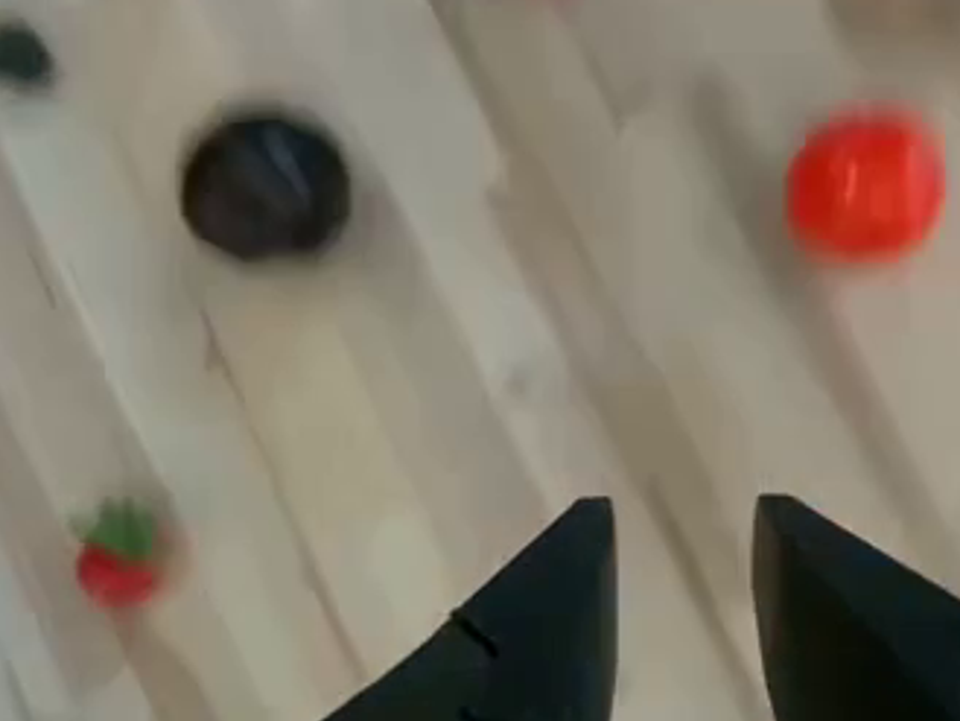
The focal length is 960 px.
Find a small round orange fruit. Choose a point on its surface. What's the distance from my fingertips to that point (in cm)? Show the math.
Where the fingertips would meet: at (702, 548), depth ≈ 10.9 cm
Small round orange fruit: at (868, 162), depth ≈ 31.6 cm
Ahead = object depth - fingertip depth = 31.6 - 10.9 = 20.7 cm
Right of the fingertips ≈ 7.5 cm
Down from the fingertips ≈ -9.3 cm
Distance = √(ahead² + right² + down²) = √(20.7² + 7.5² + (-9.3)²) = 23.9 cm
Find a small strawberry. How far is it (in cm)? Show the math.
Position in the image: (115, 567)
Edge pixels: (118, 500), (118, 608)
Apparent size = 608 - 500 = 108 px
Actual size ≈ 4.1 cm
Distance = focal length · actual size / apparent size = 960 · 4.1 / 108 = 36.4 cm
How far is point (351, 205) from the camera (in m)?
0.37
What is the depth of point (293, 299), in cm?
36.8
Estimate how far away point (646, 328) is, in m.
0.36
